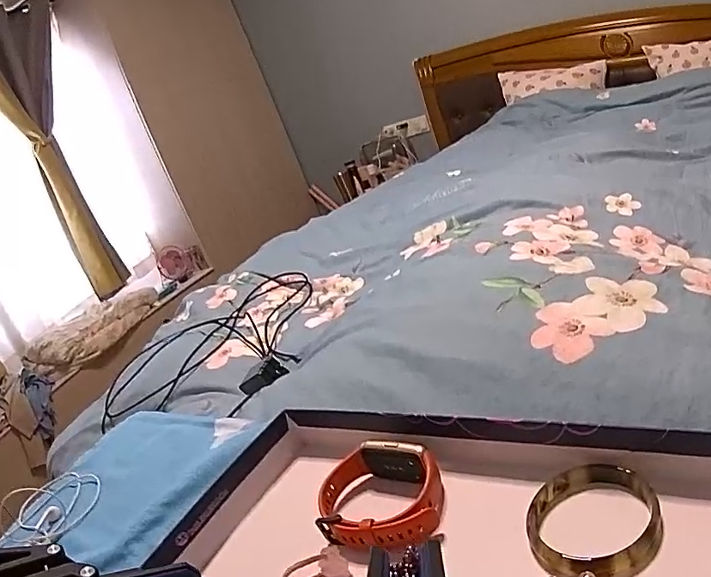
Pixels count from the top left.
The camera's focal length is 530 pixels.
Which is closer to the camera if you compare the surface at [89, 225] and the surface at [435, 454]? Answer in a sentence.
The surface at [435, 454] is in front.

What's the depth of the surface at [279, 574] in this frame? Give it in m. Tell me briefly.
0.24 m.

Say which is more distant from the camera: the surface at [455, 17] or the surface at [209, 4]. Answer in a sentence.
The surface at [209, 4], it's more distant.

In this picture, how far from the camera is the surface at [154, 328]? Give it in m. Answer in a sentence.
I'd say 2.27 m.

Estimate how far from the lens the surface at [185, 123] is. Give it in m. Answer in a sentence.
The depth is 2.48 m.

